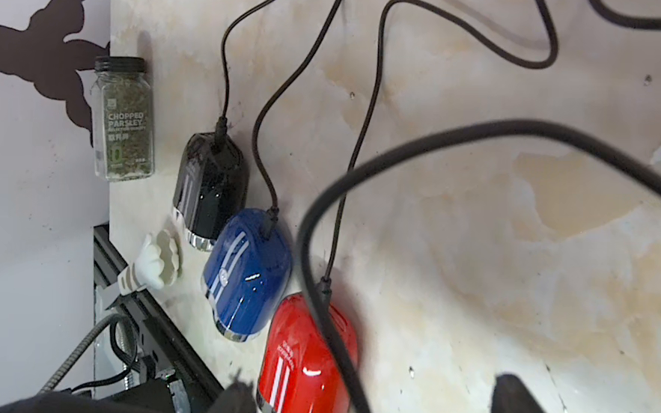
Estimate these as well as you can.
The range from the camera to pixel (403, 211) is 9.2 inches.
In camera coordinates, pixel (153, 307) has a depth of 20.5 inches.
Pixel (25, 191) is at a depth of 25.3 inches.
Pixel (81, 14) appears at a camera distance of 24.1 inches.
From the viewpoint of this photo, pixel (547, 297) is 7.2 inches away.
